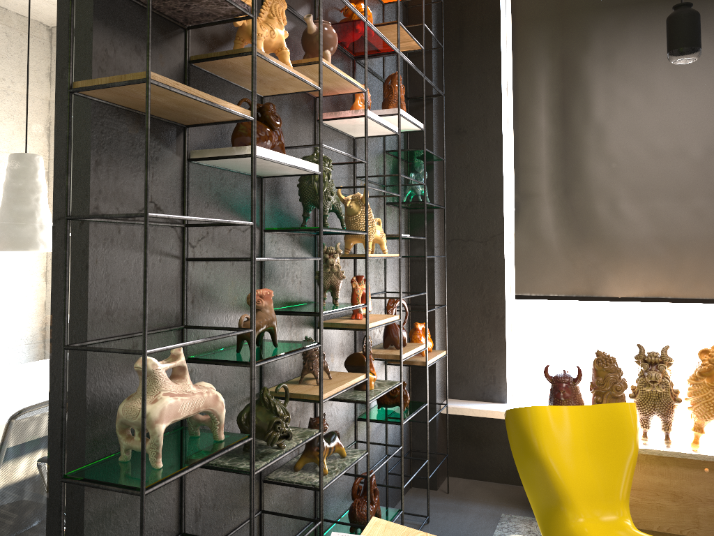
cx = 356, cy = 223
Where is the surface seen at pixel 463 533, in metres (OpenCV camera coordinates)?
(0.62, 1.81, 3.59)

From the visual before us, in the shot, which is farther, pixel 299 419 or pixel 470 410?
pixel 470 410

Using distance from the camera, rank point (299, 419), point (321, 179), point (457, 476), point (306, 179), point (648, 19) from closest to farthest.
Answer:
point (321, 179), point (306, 179), point (299, 419), point (648, 19), point (457, 476)

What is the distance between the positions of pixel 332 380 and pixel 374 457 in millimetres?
1212

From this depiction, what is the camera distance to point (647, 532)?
3492mm

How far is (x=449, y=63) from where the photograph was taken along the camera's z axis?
15.3 feet

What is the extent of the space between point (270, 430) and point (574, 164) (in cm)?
306

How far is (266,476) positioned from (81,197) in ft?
4.67

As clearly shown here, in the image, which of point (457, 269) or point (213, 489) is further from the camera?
point (457, 269)

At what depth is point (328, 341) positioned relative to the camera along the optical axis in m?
3.11

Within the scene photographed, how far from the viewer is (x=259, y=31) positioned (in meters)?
2.20

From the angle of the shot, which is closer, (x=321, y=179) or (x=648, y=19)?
(x=321, y=179)

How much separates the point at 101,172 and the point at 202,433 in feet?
2.84

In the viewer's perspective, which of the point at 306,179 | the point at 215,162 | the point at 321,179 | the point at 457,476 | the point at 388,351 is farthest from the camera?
the point at 457,476

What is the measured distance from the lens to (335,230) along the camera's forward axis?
2553mm

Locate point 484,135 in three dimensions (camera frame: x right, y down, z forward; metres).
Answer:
(0.94, -0.64, 4.53)

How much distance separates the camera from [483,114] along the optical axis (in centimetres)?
454

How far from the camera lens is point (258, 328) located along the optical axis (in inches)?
84.7

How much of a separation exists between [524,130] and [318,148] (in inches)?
89.3

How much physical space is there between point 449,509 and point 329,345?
5.35ft

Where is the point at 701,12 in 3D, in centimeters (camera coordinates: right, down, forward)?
(225, -137, 403)

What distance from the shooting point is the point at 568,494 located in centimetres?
286

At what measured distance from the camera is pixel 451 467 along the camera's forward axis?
4.51 m
